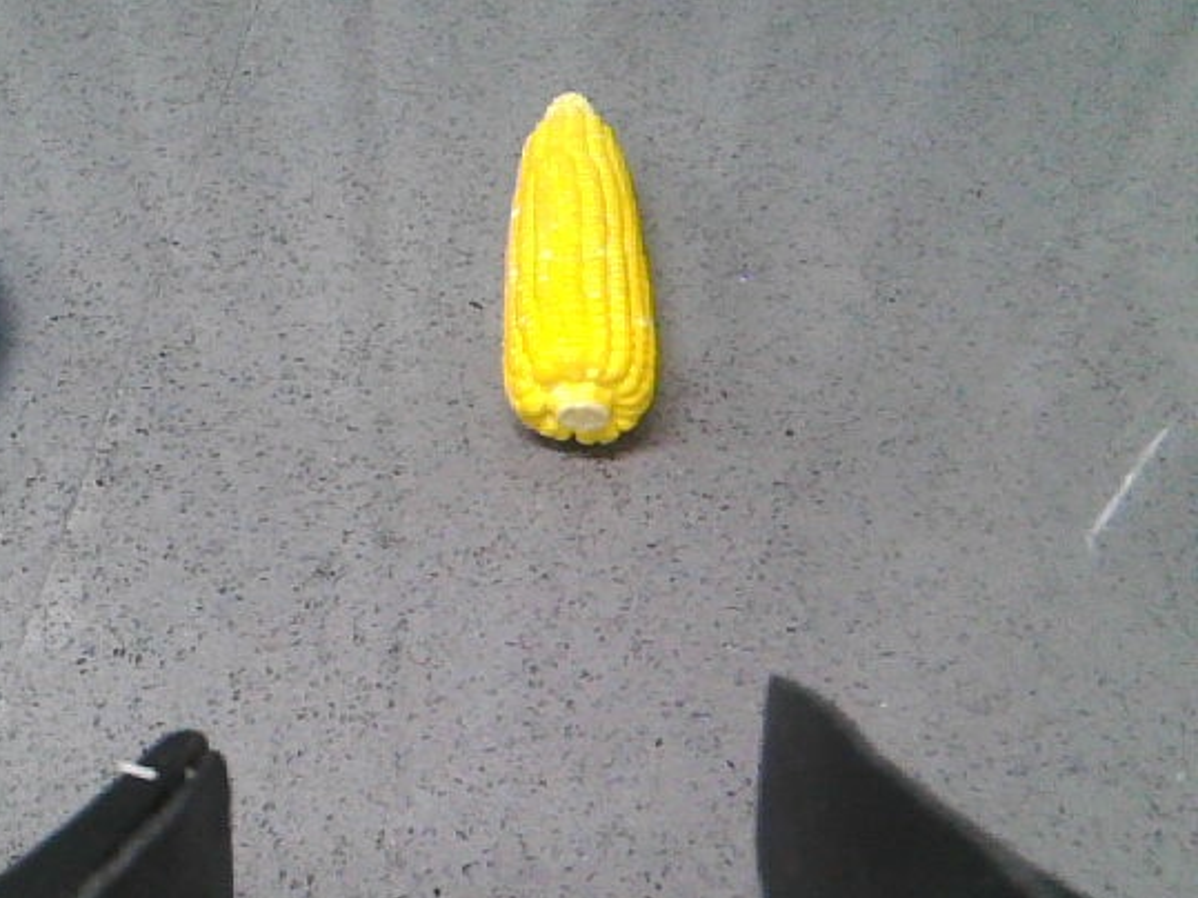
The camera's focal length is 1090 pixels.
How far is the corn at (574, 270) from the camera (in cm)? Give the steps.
Actual span ≈ 5.0 cm
Edges: (505, 270), (650, 270)
Apparent span = 650 - 505 = 145 px
Distance from the camera = focal length · actual span / apparent span = 1090 · 5.0 / 145 = 37.6 cm
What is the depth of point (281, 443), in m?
0.37
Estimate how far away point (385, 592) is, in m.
0.34
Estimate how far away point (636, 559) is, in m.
0.35
